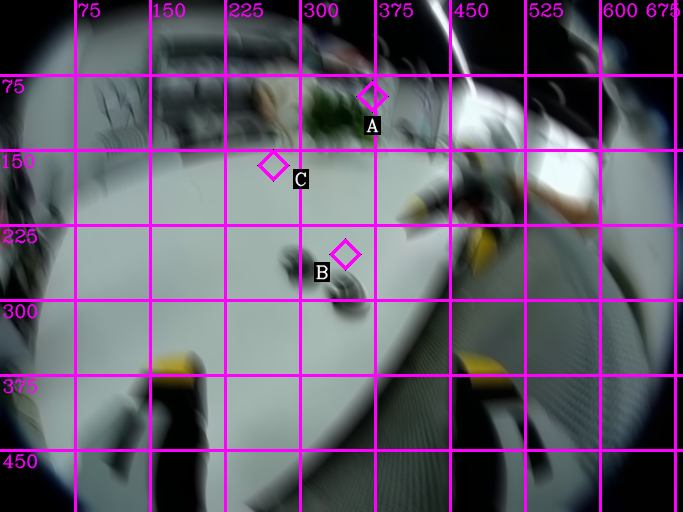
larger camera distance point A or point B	point A
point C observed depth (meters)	0.753
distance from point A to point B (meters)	4.468
